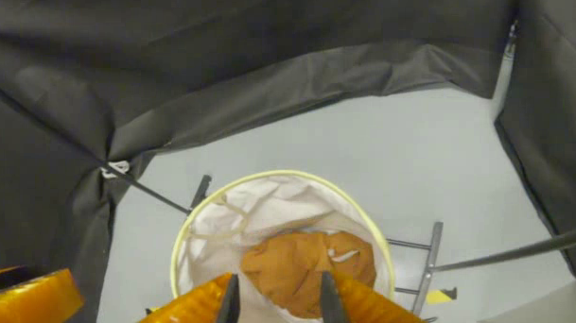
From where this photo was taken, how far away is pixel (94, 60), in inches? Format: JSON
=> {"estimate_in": 23.6}
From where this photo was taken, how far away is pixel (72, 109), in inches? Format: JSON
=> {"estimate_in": 25.2}
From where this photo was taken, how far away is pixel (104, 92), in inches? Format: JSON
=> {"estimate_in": 26.7}
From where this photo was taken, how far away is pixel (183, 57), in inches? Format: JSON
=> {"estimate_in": 28.8}
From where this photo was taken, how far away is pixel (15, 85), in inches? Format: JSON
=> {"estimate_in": 19.5}
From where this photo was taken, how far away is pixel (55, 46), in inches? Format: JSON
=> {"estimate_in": 20.1}
